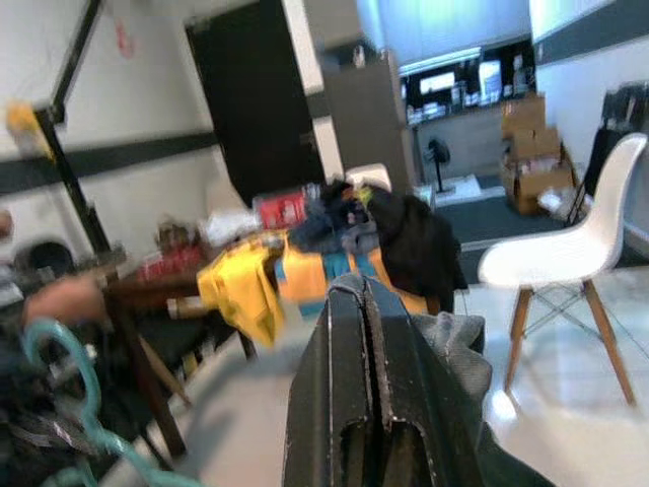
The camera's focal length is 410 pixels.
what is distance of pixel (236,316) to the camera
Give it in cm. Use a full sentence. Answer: Pixel (236,316) sits 112.6 centimetres from the camera.
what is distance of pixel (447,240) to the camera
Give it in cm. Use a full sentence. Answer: Pixel (447,240) sits 100.0 centimetres from the camera.
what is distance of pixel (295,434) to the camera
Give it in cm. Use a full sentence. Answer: Pixel (295,434) sits 6.8 centimetres from the camera.
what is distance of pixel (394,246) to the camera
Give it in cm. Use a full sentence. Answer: Pixel (394,246) sits 97.4 centimetres from the camera.
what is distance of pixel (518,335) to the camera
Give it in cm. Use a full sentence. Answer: Pixel (518,335) sits 126.6 centimetres from the camera.
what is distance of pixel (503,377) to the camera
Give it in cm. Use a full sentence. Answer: Pixel (503,377) sits 136.8 centimetres from the camera.
